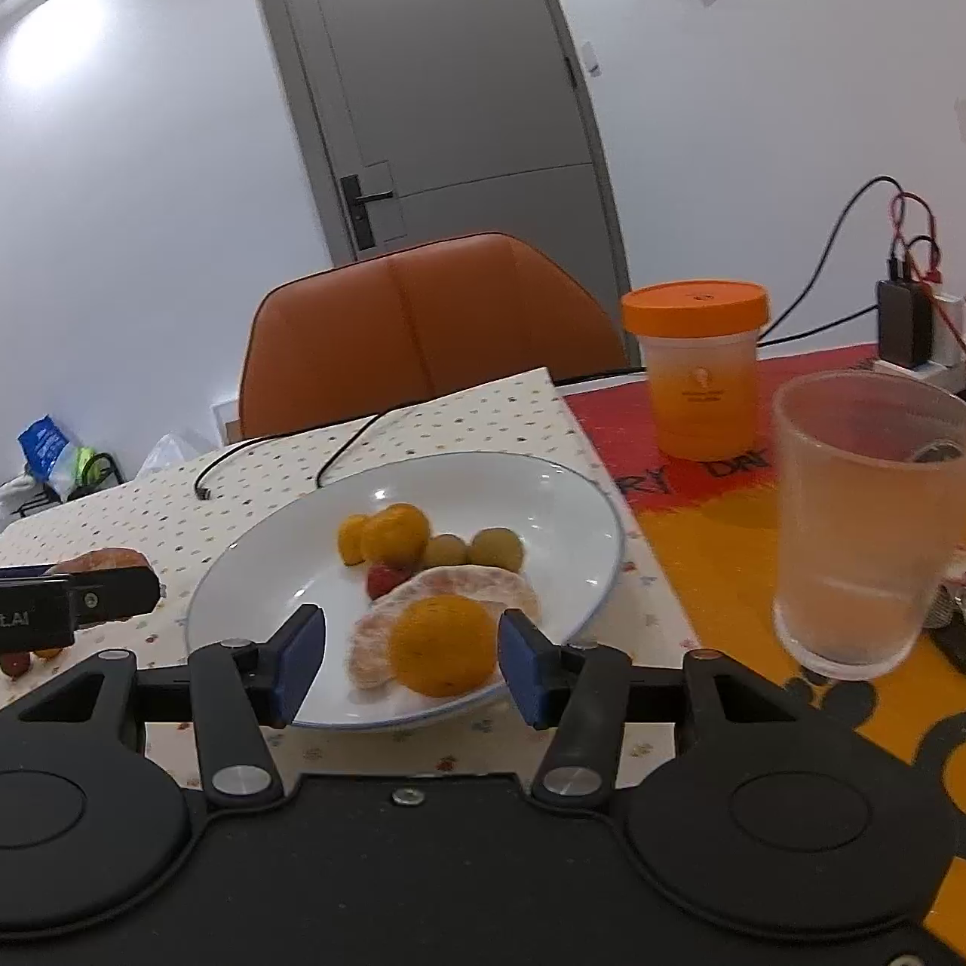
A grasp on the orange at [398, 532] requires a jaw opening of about 0.03m.
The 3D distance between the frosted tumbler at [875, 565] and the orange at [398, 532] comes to 0.21m.
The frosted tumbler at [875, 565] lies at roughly 0.13m from the camera.
